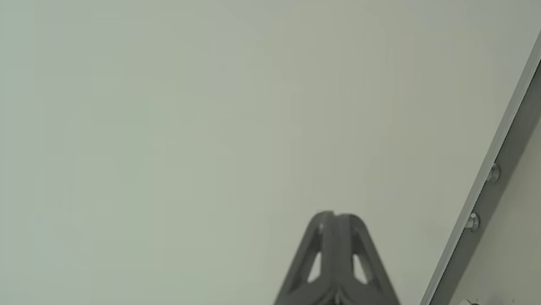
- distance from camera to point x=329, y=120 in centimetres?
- 65.2 cm
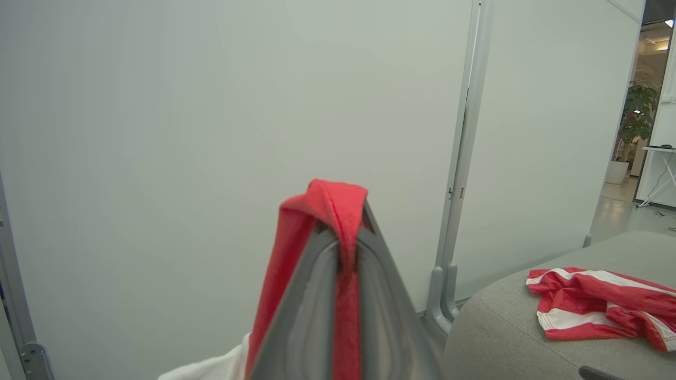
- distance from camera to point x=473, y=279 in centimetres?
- 92.0 cm
